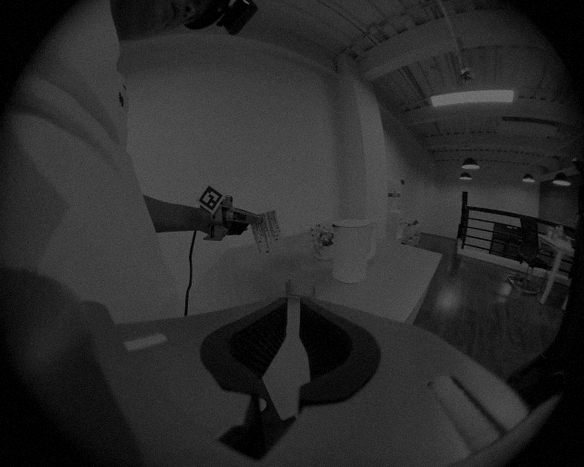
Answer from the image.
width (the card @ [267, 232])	0.09 meters.
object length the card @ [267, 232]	0.13 meters.
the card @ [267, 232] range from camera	0.43 meters.
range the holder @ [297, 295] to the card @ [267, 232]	0.23 meters.
